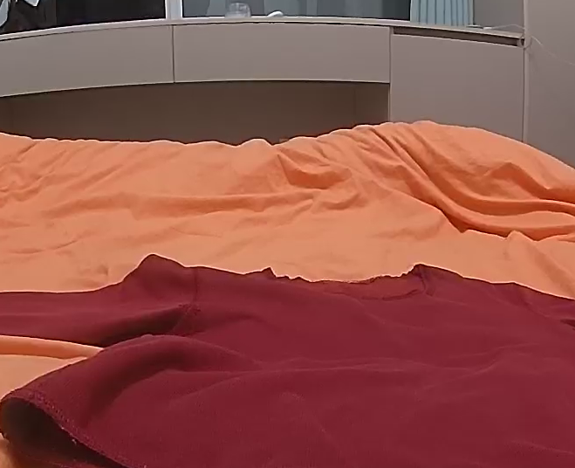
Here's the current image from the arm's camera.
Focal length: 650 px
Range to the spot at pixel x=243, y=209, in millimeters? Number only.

1075

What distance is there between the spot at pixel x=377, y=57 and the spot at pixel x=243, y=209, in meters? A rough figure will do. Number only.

1.13

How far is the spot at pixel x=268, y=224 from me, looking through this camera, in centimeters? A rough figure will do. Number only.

100

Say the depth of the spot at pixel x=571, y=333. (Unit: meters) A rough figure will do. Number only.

0.54

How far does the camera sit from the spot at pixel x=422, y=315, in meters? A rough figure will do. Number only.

0.59

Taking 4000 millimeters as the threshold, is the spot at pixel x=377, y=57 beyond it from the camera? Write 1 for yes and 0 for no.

0

